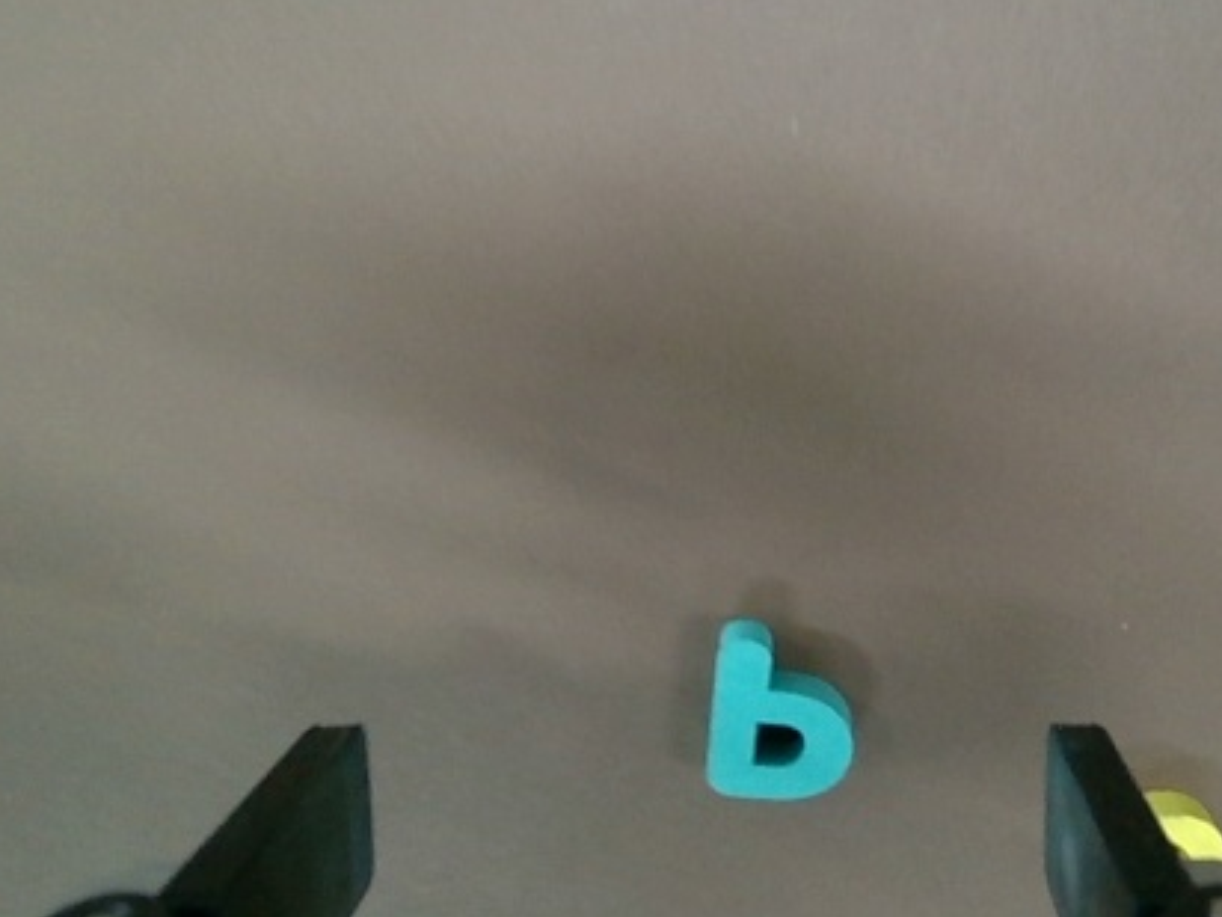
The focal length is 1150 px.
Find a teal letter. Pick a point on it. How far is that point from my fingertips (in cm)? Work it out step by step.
Where the fingertips would meet: at (711, 750), depth ≈ 16.4 cm
Teal letter: at (778, 725), depth ≈ 21.0 cm
Ahead = object depth − fingertip depth = 21.0 − 16.4 = 4.6 cm
Right of the fingertips ≈ 0.9 cm
Down from the fingertips ≈ 1.3 cm
Total distance = √(ahead² + right² + down²) = √(4.6² + 0.9² + 1.3²) = 4.9 cm
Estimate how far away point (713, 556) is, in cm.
19.9
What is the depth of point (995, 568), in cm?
20.1
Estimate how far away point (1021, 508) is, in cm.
19.9
